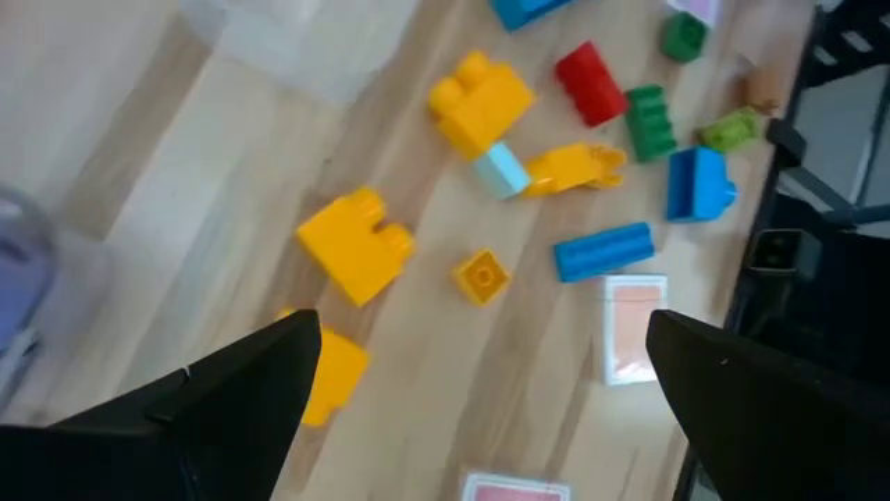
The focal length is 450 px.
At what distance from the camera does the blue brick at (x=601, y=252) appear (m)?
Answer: 0.380 metres
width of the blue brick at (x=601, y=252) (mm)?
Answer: 33 millimetres
